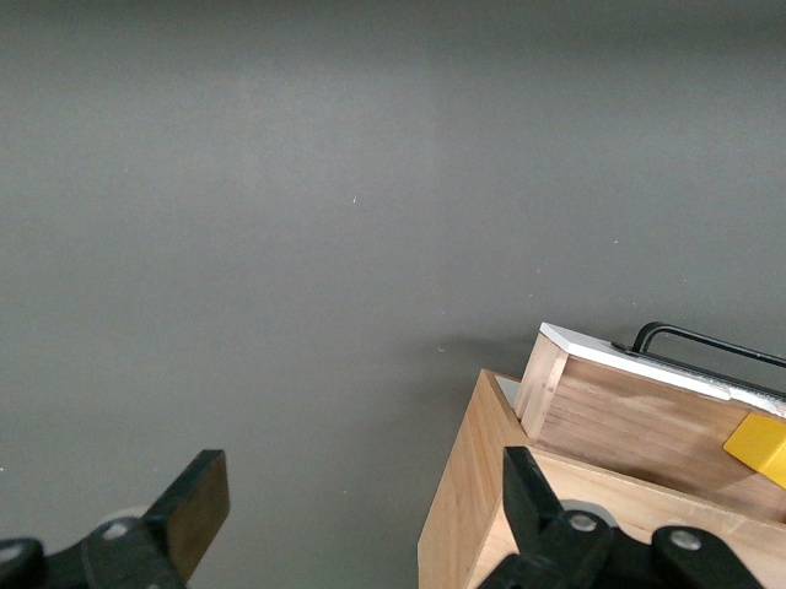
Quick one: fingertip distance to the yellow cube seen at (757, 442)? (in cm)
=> 43.7cm.
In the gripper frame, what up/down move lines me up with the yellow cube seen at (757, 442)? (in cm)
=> Down: 9.1cm.
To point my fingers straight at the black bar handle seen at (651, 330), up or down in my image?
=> Up.
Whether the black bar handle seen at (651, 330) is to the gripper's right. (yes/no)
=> Yes.
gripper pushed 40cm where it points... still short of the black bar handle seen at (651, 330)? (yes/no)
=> No.
